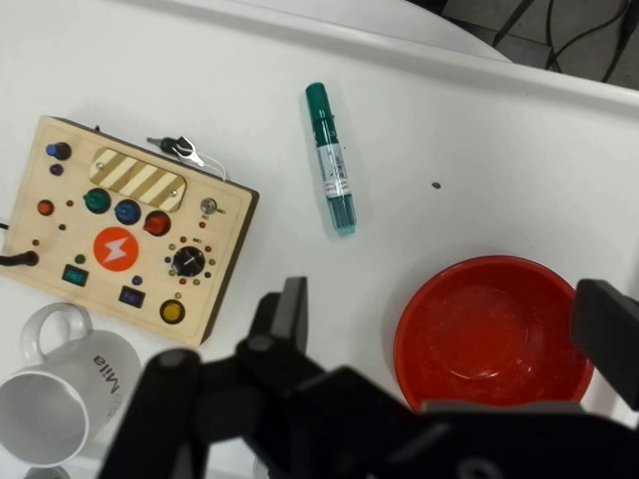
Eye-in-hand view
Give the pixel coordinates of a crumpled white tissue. no crumpled white tissue visible
What's the length of the vector from the spot at column 587, row 131 to the spot at column 368, row 383 in mm? No need to be exact. Don't use digits. four hundred nine millimetres
the spot at column 212, row 384 vs the spot at column 546, row 142, which is further away the spot at column 546, row 142
Need depth of the bowl at column 491, row 332 from the camera. Give it in mm. No need to be exact. Don't use digits. four hundred thirty-nine millimetres
